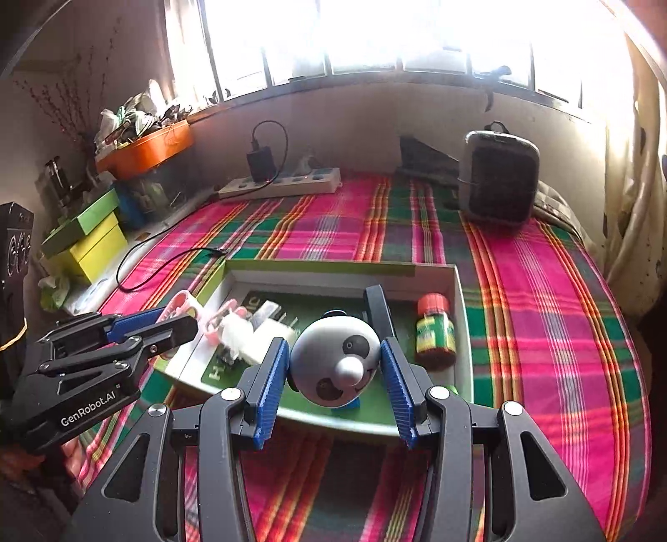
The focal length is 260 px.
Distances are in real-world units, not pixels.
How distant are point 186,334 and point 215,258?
22.0 cm

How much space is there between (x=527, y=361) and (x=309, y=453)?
0.189 meters

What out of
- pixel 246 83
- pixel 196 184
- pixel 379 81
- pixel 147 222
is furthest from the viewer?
pixel 196 184

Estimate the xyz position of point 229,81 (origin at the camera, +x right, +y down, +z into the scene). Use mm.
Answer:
(-251, -485, 451)

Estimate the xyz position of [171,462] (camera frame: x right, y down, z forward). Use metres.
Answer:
(-0.046, 0.053, 0.049)

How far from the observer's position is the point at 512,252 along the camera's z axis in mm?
267

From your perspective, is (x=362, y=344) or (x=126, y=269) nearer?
(x=362, y=344)

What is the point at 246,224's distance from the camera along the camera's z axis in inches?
15.92

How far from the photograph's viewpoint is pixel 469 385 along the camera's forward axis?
0.440 ft

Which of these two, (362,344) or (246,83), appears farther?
(246,83)

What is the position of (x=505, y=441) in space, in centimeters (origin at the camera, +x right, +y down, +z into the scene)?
(5.0, 4.7, 5.0)

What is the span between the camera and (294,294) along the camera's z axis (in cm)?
26.1

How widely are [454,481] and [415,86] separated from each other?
1.745 ft

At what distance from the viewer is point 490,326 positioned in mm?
198

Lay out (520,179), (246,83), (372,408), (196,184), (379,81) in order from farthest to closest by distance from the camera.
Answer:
1. (196,184)
2. (246,83)
3. (379,81)
4. (520,179)
5. (372,408)

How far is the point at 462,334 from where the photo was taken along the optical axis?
0.169 m

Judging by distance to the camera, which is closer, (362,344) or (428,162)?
(362,344)

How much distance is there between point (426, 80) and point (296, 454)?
56.5cm

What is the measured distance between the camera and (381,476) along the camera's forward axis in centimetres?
12.9

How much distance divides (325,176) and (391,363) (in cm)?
41.6

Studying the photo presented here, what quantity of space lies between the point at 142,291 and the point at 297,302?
25.9cm

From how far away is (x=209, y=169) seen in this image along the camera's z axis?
1.920ft

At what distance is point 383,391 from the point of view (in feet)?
0.570
